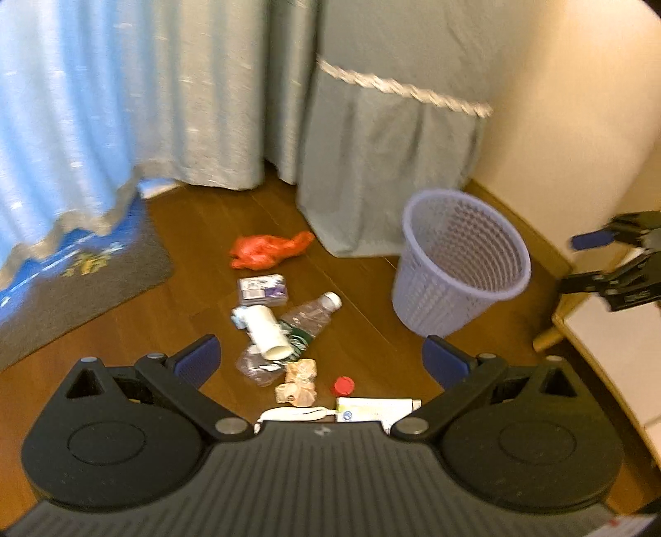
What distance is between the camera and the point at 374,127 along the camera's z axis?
51.2 cm

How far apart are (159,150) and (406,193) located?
59.1 cm

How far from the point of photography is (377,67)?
0.425 meters

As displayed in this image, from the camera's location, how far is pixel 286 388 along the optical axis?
0.460m

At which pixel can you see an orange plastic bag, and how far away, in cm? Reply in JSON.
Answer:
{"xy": [268, 251], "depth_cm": 61.0}

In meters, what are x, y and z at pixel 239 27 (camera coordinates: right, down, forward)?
(-0.170, -0.453, 0.445)

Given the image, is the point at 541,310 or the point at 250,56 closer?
the point at 250,56

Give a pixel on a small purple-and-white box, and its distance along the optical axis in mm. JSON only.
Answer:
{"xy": [264, 288], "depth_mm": 584}

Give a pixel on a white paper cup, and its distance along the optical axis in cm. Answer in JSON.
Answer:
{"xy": [268, 330], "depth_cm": 48.1}

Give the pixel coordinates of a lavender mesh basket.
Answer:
(422,298)

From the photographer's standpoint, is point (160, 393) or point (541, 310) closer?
point (160, 393)

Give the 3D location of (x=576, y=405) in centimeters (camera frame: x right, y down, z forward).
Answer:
(6.3, 3.6, 5.4)

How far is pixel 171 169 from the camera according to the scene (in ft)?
2.242

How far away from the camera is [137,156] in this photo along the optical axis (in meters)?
0.624

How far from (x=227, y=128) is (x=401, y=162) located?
381mm

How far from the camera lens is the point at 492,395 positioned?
7.7 cm

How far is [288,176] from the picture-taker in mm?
722

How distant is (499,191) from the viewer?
807mm

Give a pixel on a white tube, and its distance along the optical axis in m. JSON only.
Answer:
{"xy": [372, 409], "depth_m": 0.457}

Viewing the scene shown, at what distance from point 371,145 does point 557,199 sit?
1.870ft

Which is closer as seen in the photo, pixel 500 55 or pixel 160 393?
pixel 160 393

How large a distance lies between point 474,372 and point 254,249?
0.555m

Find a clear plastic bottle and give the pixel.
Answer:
[310, 317]
